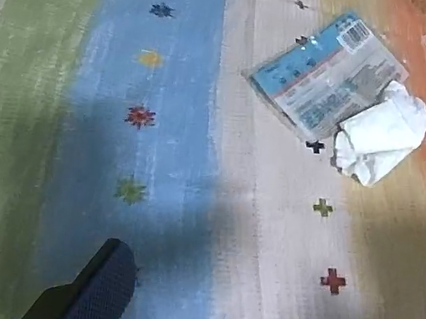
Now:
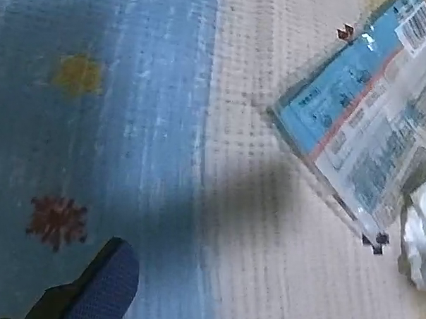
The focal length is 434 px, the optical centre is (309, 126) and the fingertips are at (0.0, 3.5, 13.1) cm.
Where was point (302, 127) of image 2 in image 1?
[267, 82]
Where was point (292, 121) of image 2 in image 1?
[261, 79]
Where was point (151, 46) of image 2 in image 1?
[189, 48]
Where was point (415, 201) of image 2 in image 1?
[342, 126]
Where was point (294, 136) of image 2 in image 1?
[263, 87]
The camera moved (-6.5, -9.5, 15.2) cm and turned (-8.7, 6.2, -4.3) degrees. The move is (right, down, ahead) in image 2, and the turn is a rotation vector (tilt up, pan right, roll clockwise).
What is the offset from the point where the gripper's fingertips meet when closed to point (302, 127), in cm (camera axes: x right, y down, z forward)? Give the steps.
In image 1: (267, 82)
Lens distortion: small
With the camera's turn undone = (267, 82) rotated by (8.7, -6.2, 4.3) degrees = (223, 8)
Shift in y = 8 - 127 = -119 px
Pixels from centre = 8 - 126 = -118 px
Depth = (focal length × move down - pixels from centre × move ahead) / shift = (434 × (-9.5) - (-118) × 15.2) / (-119) = (-4123 - (-1793.6)) / (-119) = -2329.4 / (-119) = 19.6 cm
Right of the camera = (x - centre x) × depth / focal length = (302 - 309) × 19.6 / 434 = -0.3 cm
Down from the camera = (y - centre y) × depth / focal length = (127 - 126) × 19.6 / 434 = 0.0 cm
From the fingertips = (right, down, depth) - fingertips = (-0.3, 0.0, 19.6) - (0.0, 3.5, 13.1) = (-0.3, -3.5, 6.5) cm
Between the fingers? no
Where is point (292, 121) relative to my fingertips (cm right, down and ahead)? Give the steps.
In image 1: (261, 79)
Lens distortion: small
With the camera's turn undone = (261, 79) rotated by (8.7, -6.2, 4.3) degrees = (217, 4)
Shift in y = 4 - 121 = -117 px
Pixels from centre = 4 - 126 = -122 px
Depth = (focal length × move down - pixels from centre × move ahead) / shift = (434 × (-9.5) - (-122) × 15.2) / (-117) = (-4123 - (-1854.4)) / (-117) = -2268.6 / (-117) = 19.4 cm
Right of the camera = (x - centre x) × depth / focal length = (292 - 309) × 19.4 / 434 = -0.8 cm
Down from the camera = (y - centre y) × depth / focal length = (121 - 126) × 19.4 / 434 = -0.2 cm
From the fingertips = (right, down, depth) - fingertips = (-0.8, -0.2, 19.4) - (0.0, 3.5, 13.1) = (-0.8, -3.7, 6.3) cm
Between the fingers? no
